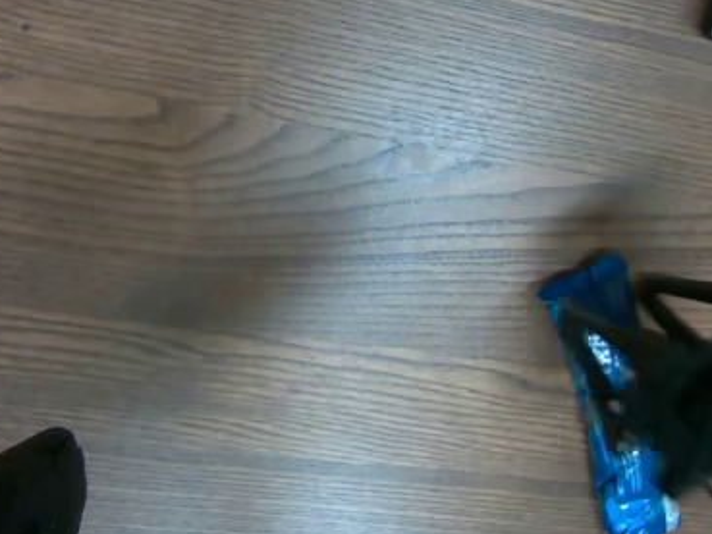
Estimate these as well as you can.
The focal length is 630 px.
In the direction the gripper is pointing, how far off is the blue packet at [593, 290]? Roughly 256mm
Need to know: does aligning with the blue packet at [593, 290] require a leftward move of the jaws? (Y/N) N
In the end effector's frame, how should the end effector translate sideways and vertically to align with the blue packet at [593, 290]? 112mm to the right, 118mm down
